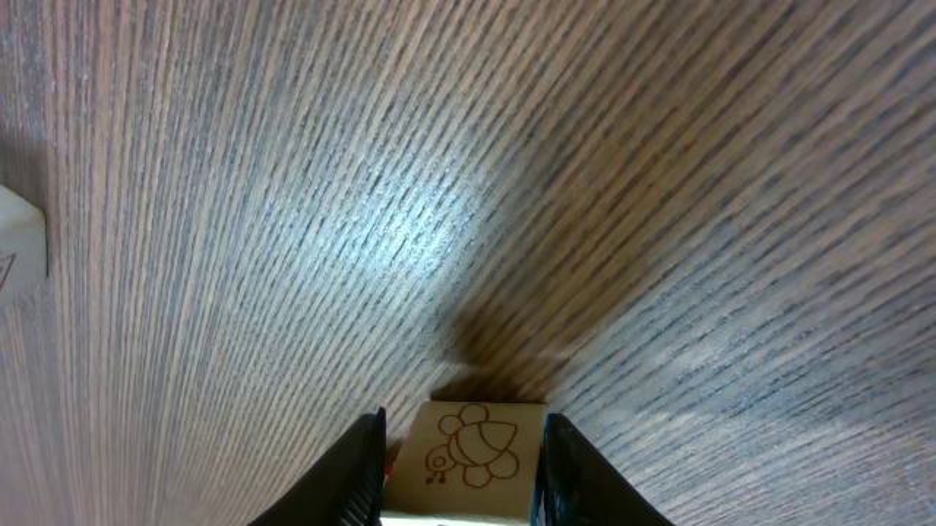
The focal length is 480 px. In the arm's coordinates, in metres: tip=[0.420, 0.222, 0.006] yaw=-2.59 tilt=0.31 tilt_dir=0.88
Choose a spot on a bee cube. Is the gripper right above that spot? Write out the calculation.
Bee cube: at (471, 460)
Where the gripper would land: (462, 435)
Error right in the image ≈ 0.002 m
Error up in the image ≈ -0.004 m
Image right, in the arm's axes = (cos(yaw), sin(yaw)) = (cos(-2.59), sin(-2.59)) = (-0.852, -0.524)
Image up, in the arm's axes = (-sin(yaw), cos(yaw)) = (0.524, -0.852)
Move = error right × image right + error up × image up = 0.002 × (-0.852, -0.524) + (-0.004) × (0.524, -0.852) = (-0.004, 0.002) m
New position = tip + move = (0.420, 0.222) + (-0.004, 0.002) = (0.416, 0.224) m
Distance to move = √((-0.004)² + 0.002²) = 0.004 m
Lined up (within 0.02 m)? 0.004 < 0.02, so yes
